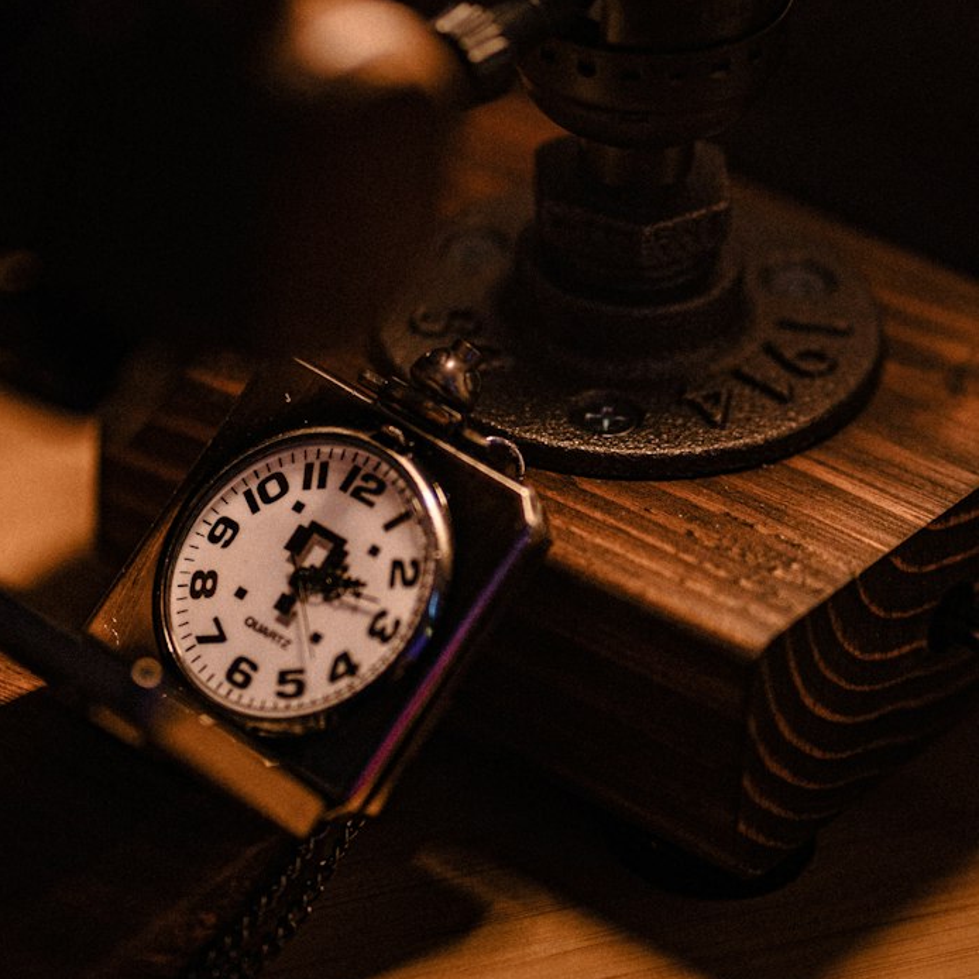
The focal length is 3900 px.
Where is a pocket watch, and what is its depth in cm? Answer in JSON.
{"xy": [295, 591], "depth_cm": 43.6}
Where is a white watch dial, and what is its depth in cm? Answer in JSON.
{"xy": [303, 574], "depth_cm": 43.6}
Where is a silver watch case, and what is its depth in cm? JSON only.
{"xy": [388, 703], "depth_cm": 42.5}
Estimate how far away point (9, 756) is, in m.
0.437
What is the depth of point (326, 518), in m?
0.436
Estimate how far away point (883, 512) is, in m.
0.445
